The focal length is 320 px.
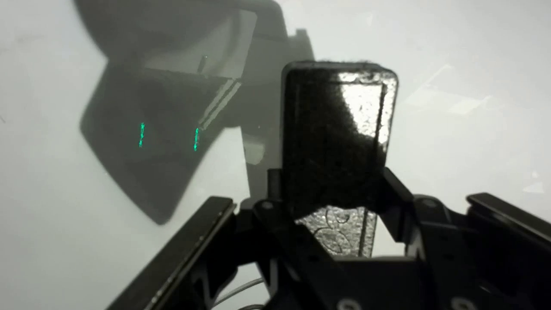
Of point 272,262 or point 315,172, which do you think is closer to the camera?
point 272,262

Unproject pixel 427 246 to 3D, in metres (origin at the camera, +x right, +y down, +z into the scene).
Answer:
(0.045, 0.027, 0.092)

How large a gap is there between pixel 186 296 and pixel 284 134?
0.084 metres

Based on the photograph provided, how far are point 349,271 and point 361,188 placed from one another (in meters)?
0.068

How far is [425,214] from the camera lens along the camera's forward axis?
0.116 m

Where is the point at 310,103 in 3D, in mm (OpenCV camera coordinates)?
(16, -23, 143)

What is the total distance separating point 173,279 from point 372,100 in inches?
4.32

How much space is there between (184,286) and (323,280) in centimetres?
3.7

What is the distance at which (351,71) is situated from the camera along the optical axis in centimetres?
14.1

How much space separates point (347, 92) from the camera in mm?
143

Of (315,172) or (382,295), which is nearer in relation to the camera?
(382,295)

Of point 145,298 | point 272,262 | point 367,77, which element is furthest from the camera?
point 367,77

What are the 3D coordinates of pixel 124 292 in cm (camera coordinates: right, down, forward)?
(-3.8, 3.5, 8.1)

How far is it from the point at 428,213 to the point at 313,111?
2.50 inches

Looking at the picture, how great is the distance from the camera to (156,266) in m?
0.090

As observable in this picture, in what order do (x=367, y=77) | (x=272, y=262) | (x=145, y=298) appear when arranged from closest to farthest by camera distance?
(x=145, y=298)
(x=272, y=262)
(x=367, y=77)

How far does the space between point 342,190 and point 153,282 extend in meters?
0.097

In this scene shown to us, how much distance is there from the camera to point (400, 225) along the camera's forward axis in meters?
0.134

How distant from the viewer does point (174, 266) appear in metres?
0.089

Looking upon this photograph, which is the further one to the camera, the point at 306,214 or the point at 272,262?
the point at 306,214

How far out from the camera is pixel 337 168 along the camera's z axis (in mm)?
151

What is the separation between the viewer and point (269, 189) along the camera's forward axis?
140mm

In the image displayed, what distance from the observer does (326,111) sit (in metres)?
0.145
